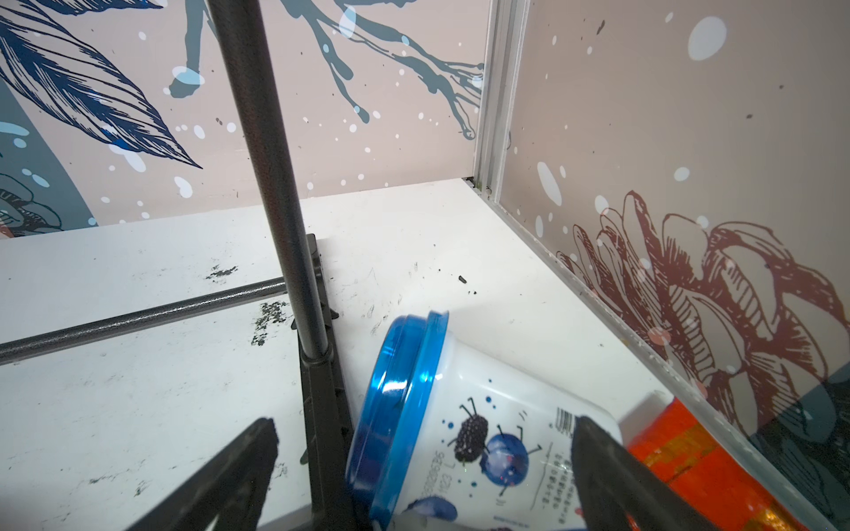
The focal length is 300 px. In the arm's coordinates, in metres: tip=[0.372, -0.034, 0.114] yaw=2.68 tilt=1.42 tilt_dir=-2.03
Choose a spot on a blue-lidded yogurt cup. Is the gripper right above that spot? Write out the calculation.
Blue-lidded yogurt cup: at (483, 428)
Spot straight below the gripper: (423, 491)
Error right in the image: about 0.025 m
Error up in the image: about 0.017 m
Image right, in the arm's axes = (cos(yaw), sin(yaw)) = (cos(2.68), sin(2.68)) = (-0.895, 0.445)
Image up, in the arm's axes = (-sin(yaw), cos(yaw)) = (-0.445, -0.895)
Move = error right * image right + error up * image up = 0.025 * (-0.895, 0.445) + 0.017 * (-0.445, -0.895) = (-0.030, -0.004) m
Target = tip + move = (0.372, -0.034) + (-0.030, -0.004) = (0.342, -0.038) m
Length of the move = sqrt((-0.030)^2 + (-0.004)^2) = 0.030 m
Lined up (within 0.02 m)? 0.030 >= 0.02, so no
